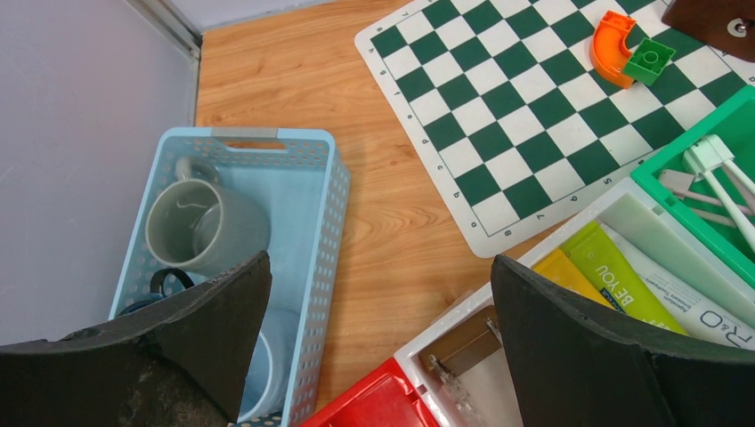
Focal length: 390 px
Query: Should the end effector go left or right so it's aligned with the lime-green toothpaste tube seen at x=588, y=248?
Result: right
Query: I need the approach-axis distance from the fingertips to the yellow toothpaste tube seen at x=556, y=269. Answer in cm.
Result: 11.0
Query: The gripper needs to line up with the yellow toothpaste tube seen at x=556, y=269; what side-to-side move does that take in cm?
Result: right by 16.5
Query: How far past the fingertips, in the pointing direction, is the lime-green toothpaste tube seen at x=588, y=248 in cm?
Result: 11.9
